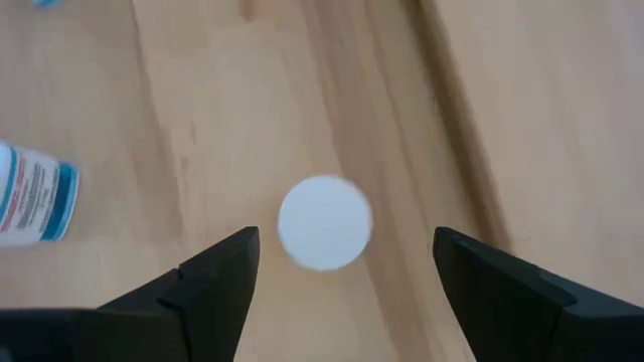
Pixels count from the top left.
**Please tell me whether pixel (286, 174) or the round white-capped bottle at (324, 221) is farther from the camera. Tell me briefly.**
That would be pixel (286, 174).

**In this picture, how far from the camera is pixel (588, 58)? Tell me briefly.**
About 0.217 meters from the camera.

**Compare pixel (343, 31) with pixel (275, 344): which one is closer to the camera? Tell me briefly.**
The closer one is pixel (275, 344).

